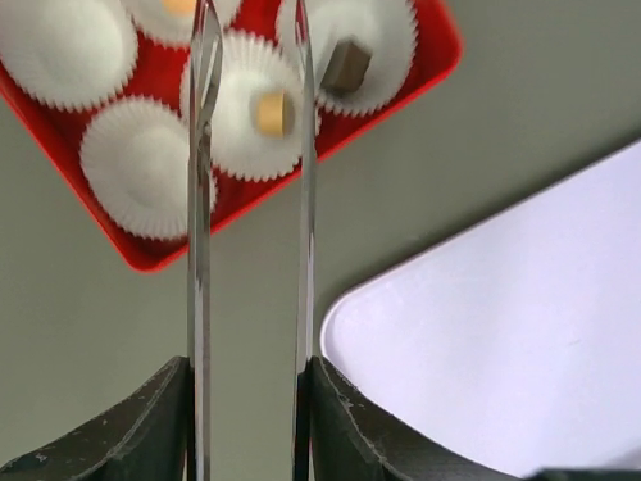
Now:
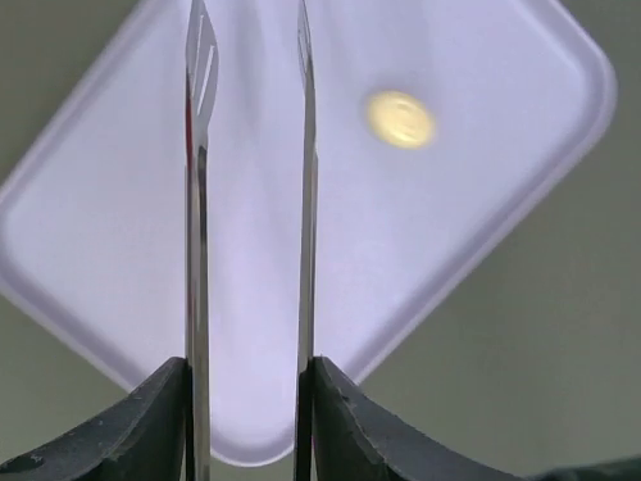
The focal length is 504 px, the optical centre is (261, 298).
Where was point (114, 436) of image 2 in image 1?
on the gripper
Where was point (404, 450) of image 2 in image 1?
on the gripper
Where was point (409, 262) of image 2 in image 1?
[615, 436]
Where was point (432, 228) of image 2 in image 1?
out of view
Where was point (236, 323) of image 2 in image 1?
[474, 438]
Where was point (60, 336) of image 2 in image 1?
hidden
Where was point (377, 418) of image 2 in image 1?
on the gripper
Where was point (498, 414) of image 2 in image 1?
out of view
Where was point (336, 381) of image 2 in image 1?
on the gripper
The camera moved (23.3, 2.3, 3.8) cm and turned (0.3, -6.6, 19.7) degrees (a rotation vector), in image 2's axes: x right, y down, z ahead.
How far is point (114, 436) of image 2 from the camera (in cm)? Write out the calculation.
Match in image 1: it moves with the camera, so can't triangulate
Depth ≈ 8.7 cm
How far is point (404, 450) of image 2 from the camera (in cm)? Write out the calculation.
Match in image 1: it moves with the camera, so can't triangulate
Depth ≈ 8.1 cm
